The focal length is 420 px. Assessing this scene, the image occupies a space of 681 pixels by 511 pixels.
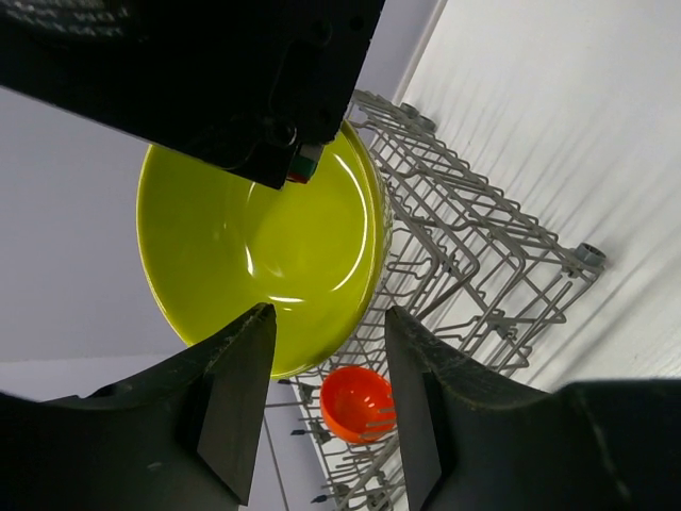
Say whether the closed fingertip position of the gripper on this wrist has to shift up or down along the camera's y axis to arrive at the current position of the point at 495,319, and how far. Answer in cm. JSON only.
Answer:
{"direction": "down", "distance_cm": 4.7}

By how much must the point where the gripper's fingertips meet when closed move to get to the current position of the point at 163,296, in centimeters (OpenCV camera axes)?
(-7.2, -0.1, 2.9)

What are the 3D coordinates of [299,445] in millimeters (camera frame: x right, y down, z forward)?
(-92, 384, 867)

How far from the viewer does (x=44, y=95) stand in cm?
6.6

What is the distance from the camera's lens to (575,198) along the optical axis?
17.08 inches

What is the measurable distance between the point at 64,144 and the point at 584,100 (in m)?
0.66

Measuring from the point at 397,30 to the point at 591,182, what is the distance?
414 millimetres

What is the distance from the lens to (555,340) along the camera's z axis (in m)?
0.44

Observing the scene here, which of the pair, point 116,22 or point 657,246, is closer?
point 116,22

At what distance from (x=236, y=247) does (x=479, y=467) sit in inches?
6.44

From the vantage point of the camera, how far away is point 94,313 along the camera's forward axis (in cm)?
77.8

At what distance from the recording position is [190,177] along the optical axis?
0.18 meters

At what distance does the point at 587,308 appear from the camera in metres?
0.41

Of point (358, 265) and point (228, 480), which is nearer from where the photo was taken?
point (228, 480)

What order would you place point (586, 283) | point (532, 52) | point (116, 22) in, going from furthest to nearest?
1. point (532, 52)
2. point (586, 283)
3. point (116, 22)

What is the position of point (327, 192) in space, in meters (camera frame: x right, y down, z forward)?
(-0.007, -0.030, 0.180)

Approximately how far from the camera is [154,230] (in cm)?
18.0

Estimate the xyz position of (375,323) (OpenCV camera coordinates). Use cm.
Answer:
(5.0, 9.7, 66.2)

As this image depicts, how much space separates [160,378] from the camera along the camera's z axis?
7.9 centimetres

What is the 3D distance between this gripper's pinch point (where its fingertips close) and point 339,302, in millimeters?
28

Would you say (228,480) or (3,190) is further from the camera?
(3,190)

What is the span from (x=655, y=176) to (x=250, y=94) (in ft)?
1.39

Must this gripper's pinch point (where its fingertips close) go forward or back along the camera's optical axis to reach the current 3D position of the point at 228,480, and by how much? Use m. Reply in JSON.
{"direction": "back", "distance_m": 0.056}

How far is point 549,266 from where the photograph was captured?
0.44 m

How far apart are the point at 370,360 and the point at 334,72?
0.61 metres

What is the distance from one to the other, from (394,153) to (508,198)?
9.08 inches

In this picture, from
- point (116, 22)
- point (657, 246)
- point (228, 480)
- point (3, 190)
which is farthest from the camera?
point (3, 190)
